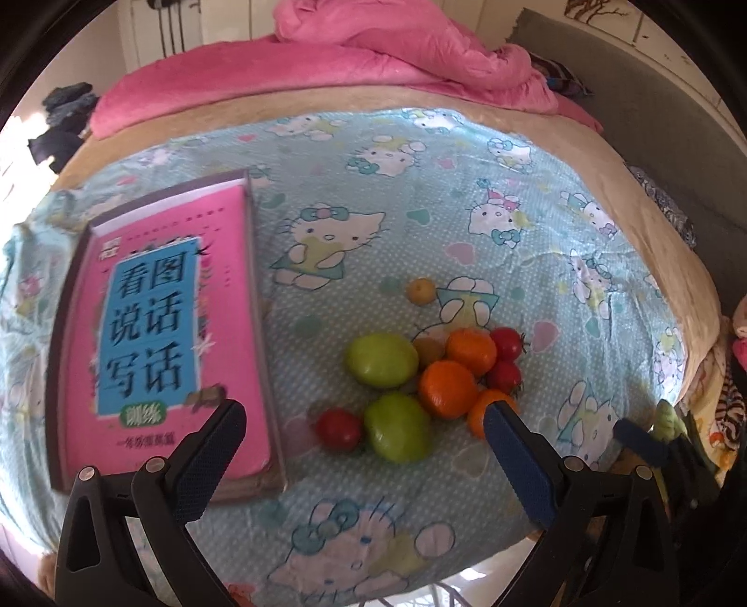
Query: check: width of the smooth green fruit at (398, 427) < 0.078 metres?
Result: yes
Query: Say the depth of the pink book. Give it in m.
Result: Approximately 0.193 metres.
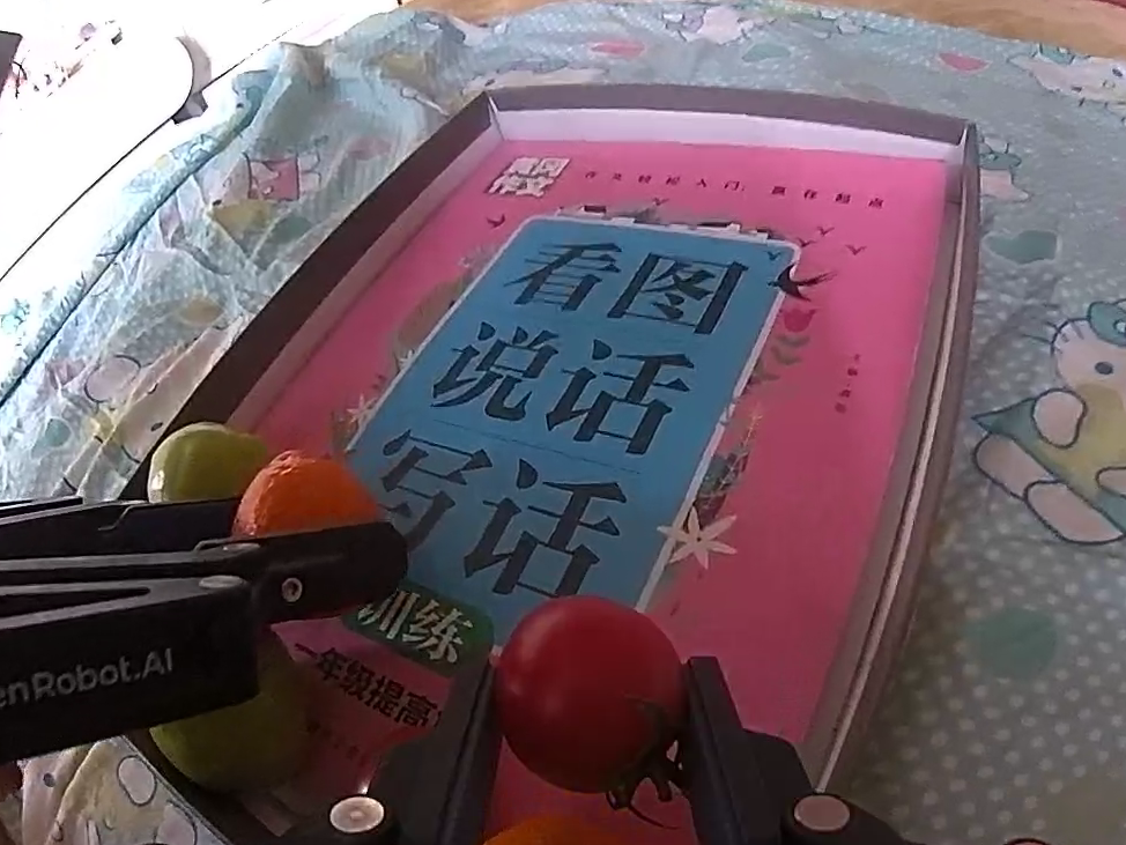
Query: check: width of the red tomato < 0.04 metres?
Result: yes
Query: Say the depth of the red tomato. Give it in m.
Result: Approximately 0.105 metres.
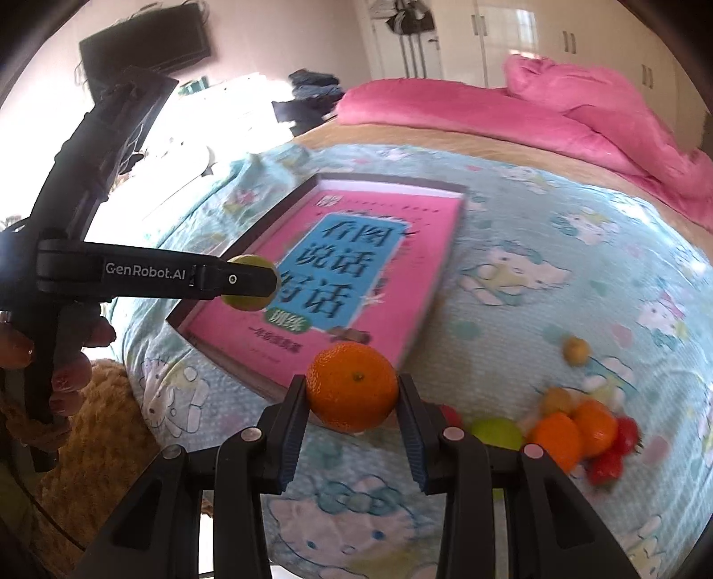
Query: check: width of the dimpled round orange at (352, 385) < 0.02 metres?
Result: no
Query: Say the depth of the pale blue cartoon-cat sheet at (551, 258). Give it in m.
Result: Approximately 0.240 metres.
